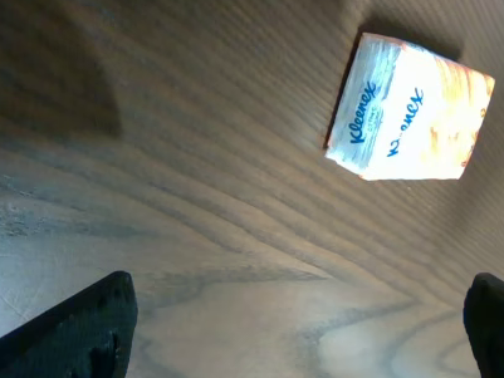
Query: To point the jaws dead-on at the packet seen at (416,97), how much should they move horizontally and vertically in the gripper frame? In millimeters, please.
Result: 45 mm to the right; 23 mm up.
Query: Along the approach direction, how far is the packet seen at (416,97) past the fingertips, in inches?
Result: 3.0 in.
